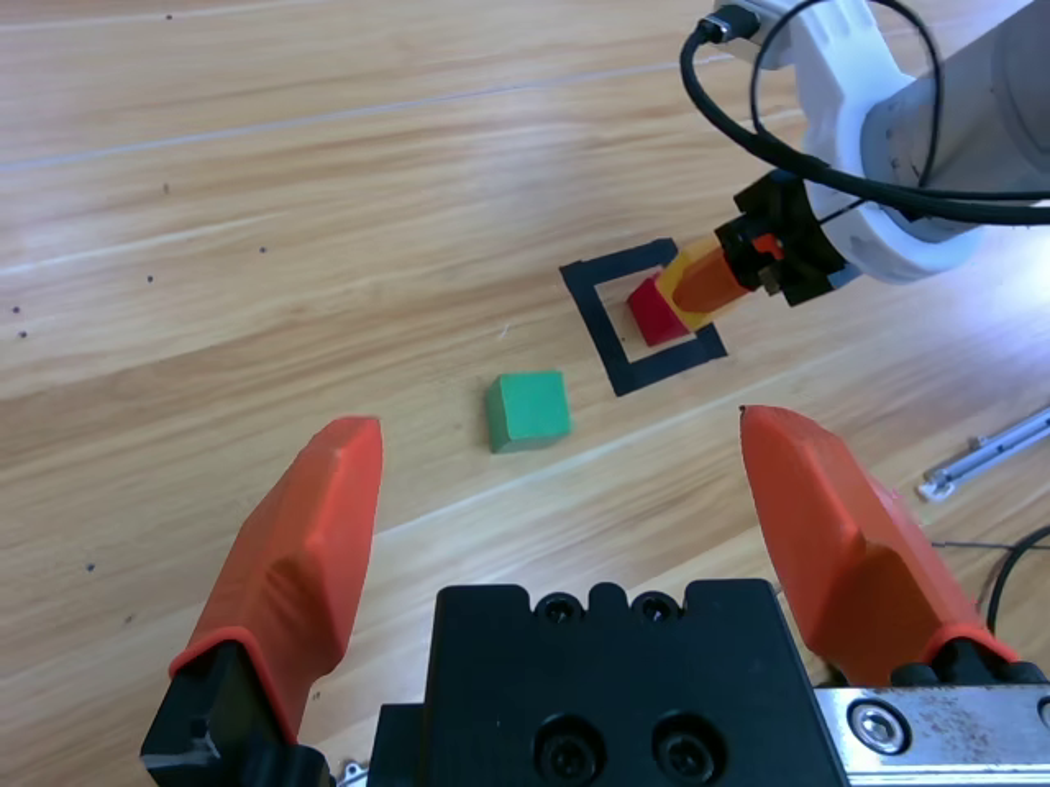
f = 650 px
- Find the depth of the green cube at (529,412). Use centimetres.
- Somewhere near 38.3 centimetres.
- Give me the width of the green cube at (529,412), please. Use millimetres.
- Looks like 55 millimetres.
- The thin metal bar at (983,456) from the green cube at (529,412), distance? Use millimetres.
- Best guess: 387 millimetres.
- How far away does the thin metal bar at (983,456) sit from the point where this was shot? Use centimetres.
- It's about 51.0 centimetres away.
